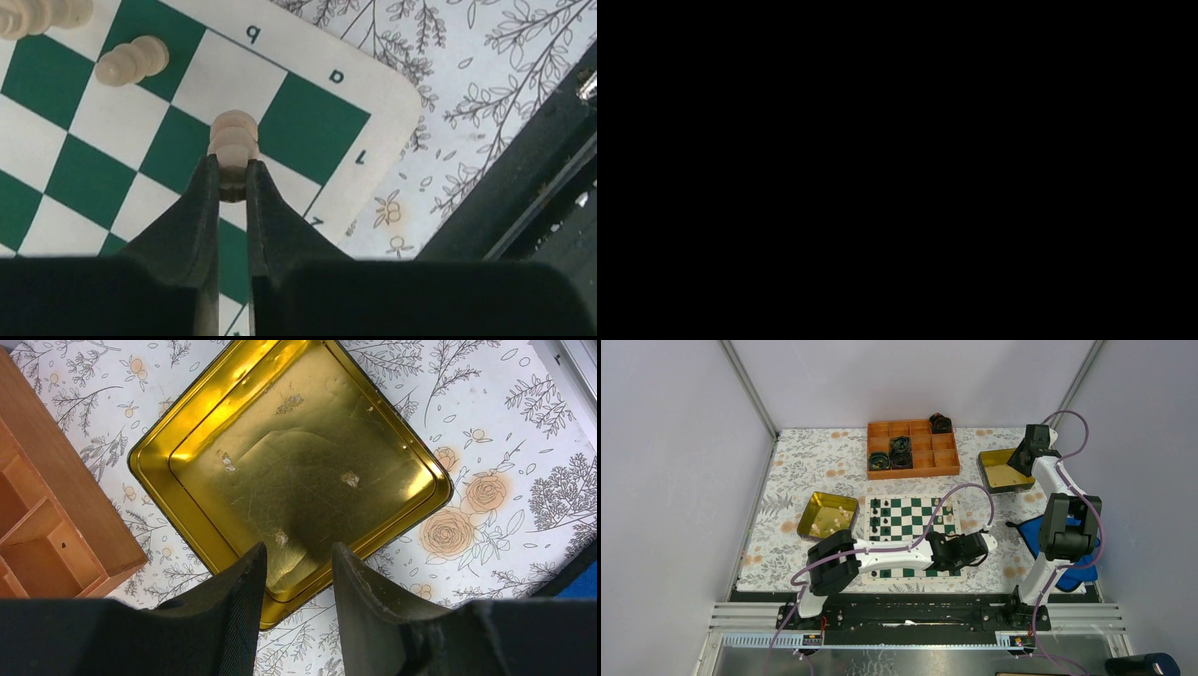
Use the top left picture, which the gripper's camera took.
I'm curious how wide the c-file pawn at column 132, row 61 is. Measure in cm. 1.5 centimetres
distance from the board at column 384, row 105 to the c-file pawn at column 132, row 61? Measure in cm. 9.8 centimetres
